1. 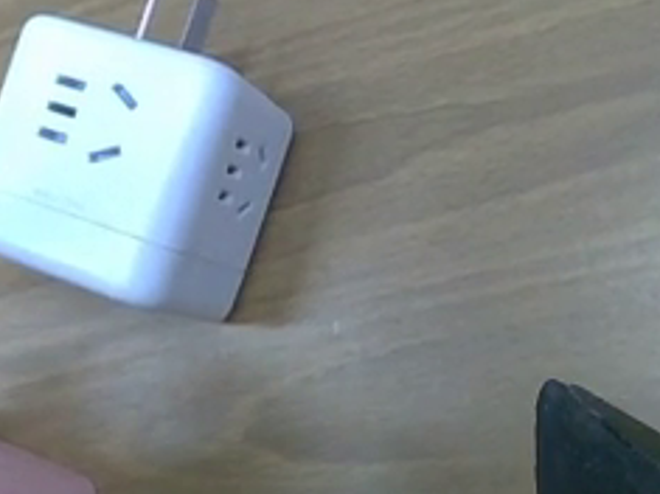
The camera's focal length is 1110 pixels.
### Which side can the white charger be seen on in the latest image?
left

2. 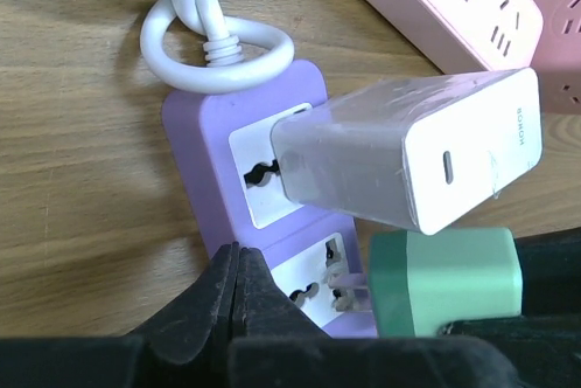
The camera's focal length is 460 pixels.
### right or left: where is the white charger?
right

